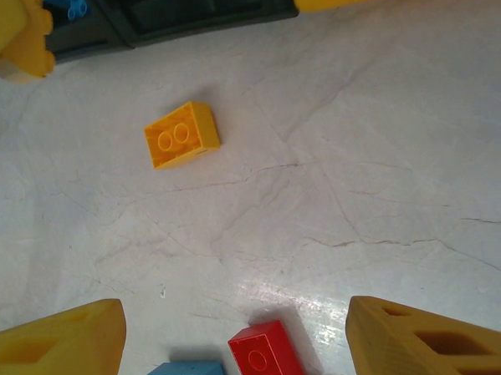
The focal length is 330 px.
If the robot exchanged the positions of the yellow lego seen at <184, 136> and the red lego seen at <262, 347>, would the red lego seen at <262, 347> appear on the left or right of the yellow lego seen at <184, 136>?
Left
A graduated filter darkens the photo progressively toward its top edge. Which of the red lego seen at <262, 347> or the yellow lego seen at <184, 136> gets darkened more?
The yellow lego
Which way, rightward or leftward in the camera's view, must the yellow lego seen at <184, 136> be slid to knock into the red lego seen at <262, 347>?
Rightward
